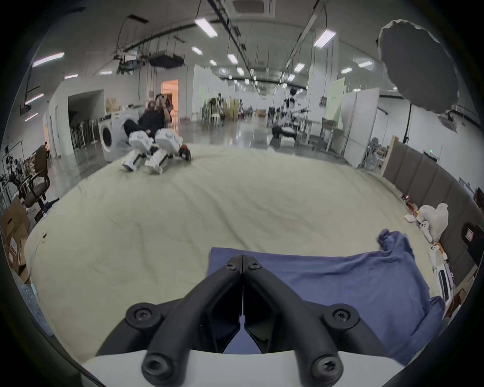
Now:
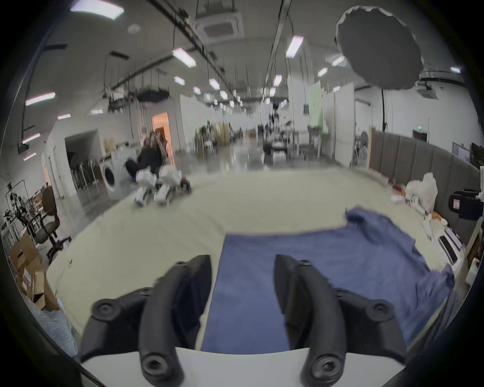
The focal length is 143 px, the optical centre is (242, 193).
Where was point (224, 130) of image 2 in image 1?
[234, 106]
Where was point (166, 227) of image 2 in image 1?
[152, 202]
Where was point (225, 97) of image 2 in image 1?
[241, 74]
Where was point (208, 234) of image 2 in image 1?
[205, 221]
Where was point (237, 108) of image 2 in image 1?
[251, 86]
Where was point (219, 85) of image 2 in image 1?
[237, 60]
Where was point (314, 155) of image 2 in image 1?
[322, 148]
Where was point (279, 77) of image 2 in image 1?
[301, 65]
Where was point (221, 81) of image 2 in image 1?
[241, 57]
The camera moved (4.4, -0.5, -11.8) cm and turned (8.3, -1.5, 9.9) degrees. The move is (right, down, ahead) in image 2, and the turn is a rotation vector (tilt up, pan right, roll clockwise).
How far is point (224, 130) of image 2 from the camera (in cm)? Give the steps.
In image 1: (234, 106)
Lens distortion: too large to triangulate
Estimated depth ~ 642.1 cm
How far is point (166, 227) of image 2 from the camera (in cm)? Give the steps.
In image 1: (152, 202)
Lens distortion: too large to triangulate
Estimated depth ~ 49.0 cm
